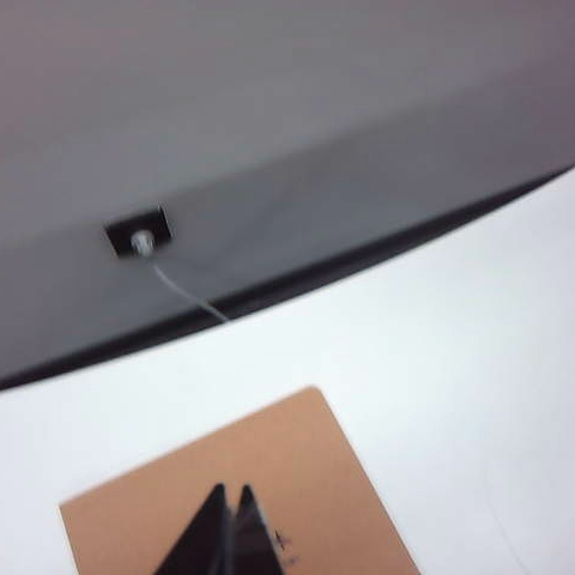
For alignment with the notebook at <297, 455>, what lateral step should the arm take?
Right: 17 millimeters.
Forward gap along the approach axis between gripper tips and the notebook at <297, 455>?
197 millimeters.
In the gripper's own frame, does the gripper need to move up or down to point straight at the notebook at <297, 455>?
Down.
